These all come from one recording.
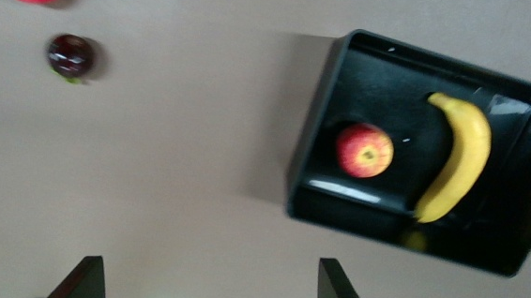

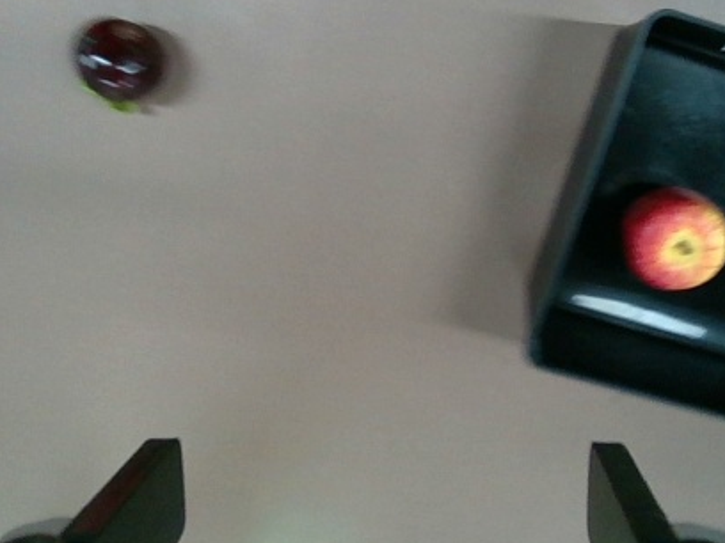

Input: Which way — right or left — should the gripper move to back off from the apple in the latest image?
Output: Left
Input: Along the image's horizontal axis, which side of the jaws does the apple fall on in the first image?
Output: Right
